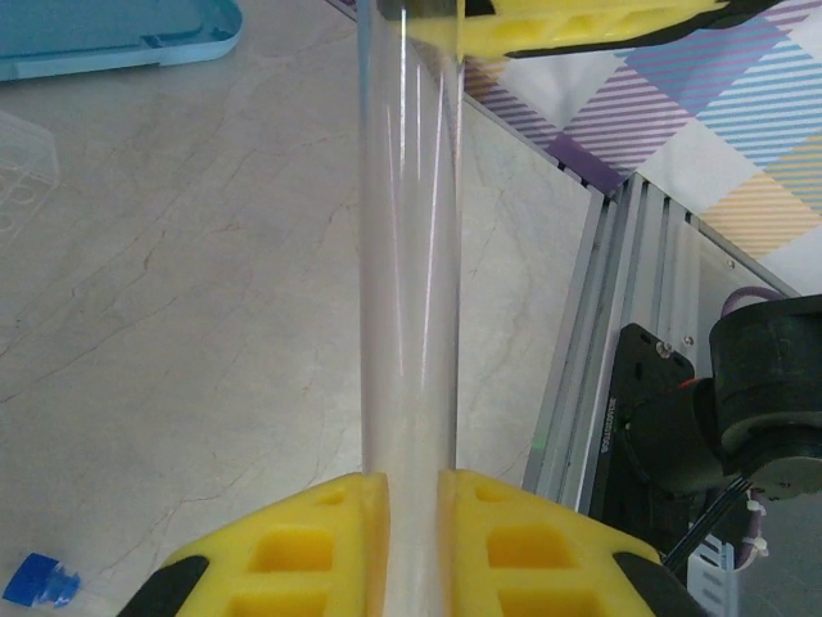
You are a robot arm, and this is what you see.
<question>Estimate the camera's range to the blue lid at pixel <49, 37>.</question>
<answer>29.3 centimetres</answer>
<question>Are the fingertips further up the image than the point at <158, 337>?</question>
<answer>no</answer>
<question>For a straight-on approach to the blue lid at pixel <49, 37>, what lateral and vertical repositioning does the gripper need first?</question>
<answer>left by 20.8 centimetres, then up by 8.7 centimetres</answer>
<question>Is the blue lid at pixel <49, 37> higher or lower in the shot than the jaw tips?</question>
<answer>higher</answer>
